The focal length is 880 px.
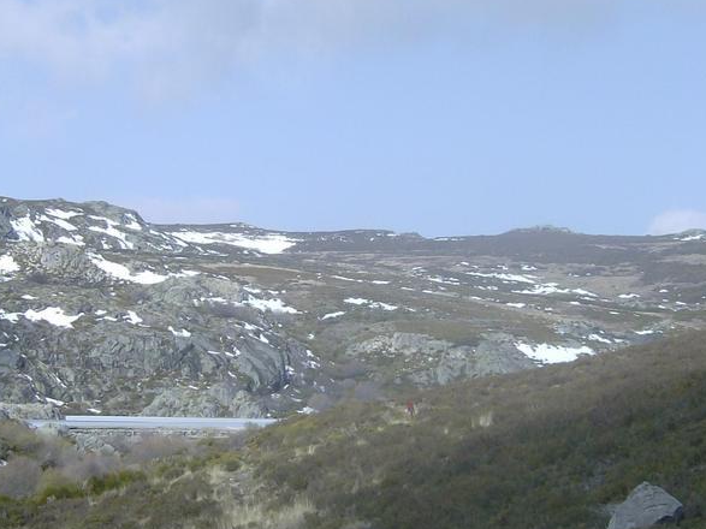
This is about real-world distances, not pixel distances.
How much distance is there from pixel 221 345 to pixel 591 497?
214ft

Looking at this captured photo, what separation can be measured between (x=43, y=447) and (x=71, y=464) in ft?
19.3

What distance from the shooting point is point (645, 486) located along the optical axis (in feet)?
41.9

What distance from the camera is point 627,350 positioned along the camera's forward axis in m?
37.3

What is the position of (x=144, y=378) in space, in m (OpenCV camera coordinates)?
(-17.04, 9.33, 71.42)

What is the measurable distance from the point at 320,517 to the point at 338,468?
16.8 feet

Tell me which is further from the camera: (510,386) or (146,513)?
(510,386)

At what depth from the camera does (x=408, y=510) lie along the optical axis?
16.0m

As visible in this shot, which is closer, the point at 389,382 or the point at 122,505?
the point at 122,505

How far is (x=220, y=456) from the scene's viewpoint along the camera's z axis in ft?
93.5

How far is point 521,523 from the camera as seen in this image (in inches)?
529

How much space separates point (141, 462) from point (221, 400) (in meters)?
29.5

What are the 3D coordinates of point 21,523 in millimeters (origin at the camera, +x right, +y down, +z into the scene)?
(-9406, 7348, 24483)

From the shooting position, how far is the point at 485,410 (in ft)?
87.3

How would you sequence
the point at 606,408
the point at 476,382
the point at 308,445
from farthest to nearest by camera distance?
the point at 476,382, the point at 308,445, the point at 606,408

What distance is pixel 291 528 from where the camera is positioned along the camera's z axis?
54.7 ft

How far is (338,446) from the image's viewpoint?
25.5m

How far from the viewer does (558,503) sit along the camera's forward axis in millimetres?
14104

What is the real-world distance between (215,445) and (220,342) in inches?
1777

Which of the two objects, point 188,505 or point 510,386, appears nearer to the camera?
point 188,505

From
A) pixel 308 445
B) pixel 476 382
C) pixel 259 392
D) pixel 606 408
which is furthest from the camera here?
pixel 259 392

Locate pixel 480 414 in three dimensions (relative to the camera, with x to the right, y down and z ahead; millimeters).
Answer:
(3771, 4462, 26197)

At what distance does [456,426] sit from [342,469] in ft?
14.8
